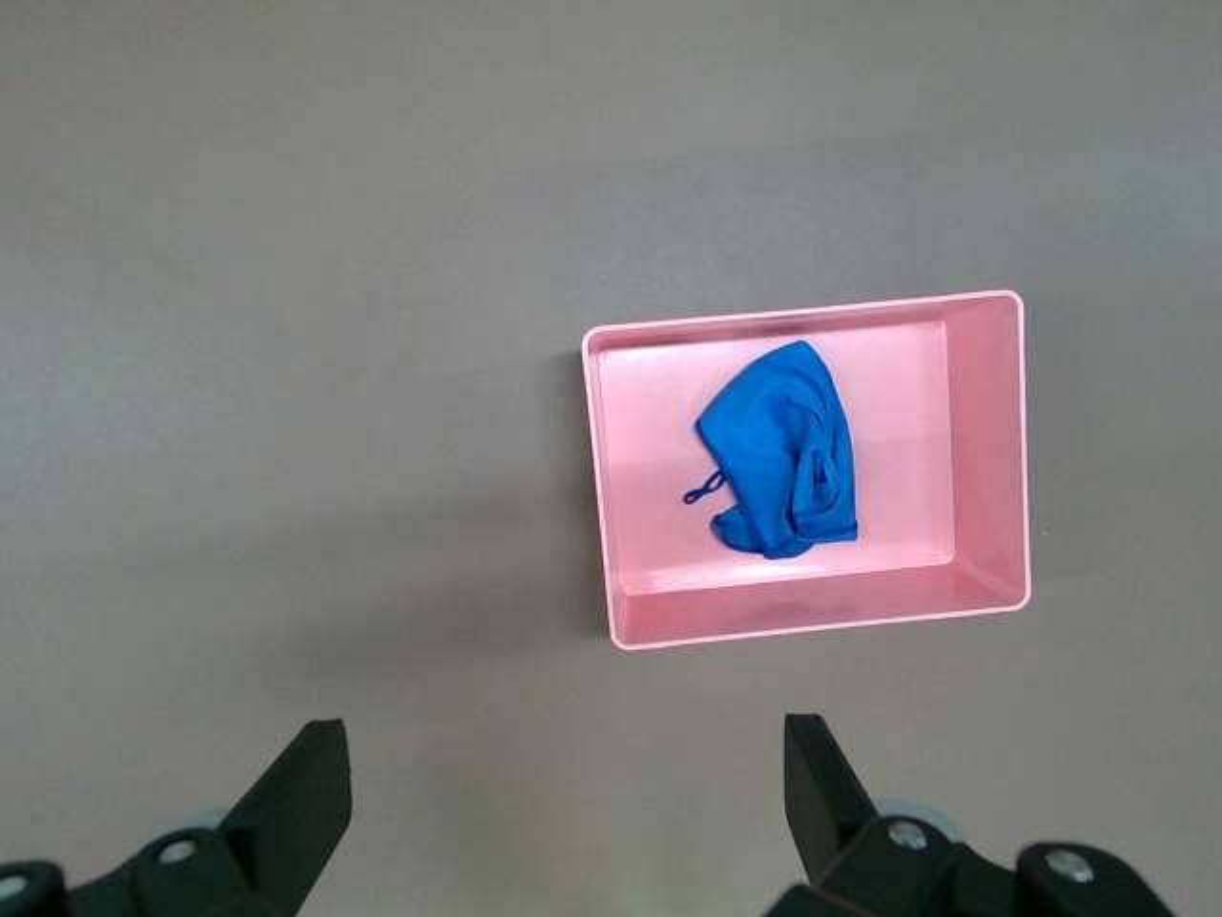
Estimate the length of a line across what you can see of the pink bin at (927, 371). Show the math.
Real span ≈ 33.7 cm
Edges: (598, 489), (1024, 450)
Span in the image = √((1024 - 598)² + (489 - 450)²) = 428 px
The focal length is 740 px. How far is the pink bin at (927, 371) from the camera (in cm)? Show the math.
Depth = focal length × real span / span in the image = 740 × 33.7 / 428 = 58.3 cm
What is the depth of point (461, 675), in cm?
65.9
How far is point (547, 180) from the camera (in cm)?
61.0
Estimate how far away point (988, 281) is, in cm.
62.7
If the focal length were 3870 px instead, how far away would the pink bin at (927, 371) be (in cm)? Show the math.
Depth = focal length × real span / span in the image = 3870 × 33.7 / 428 = 304.7 cm
